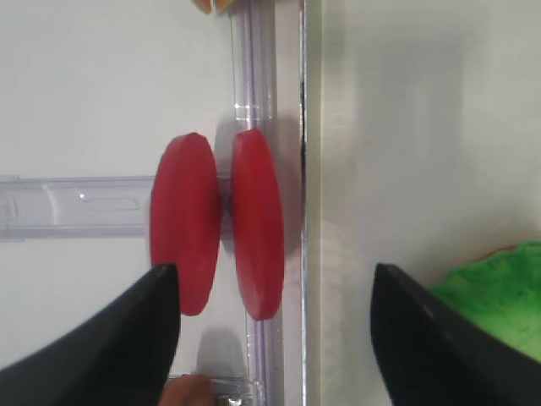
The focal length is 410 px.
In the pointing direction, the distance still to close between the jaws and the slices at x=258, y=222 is 35 mm.
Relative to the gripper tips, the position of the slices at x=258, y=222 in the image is higher.
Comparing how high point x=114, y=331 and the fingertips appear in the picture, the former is lower.
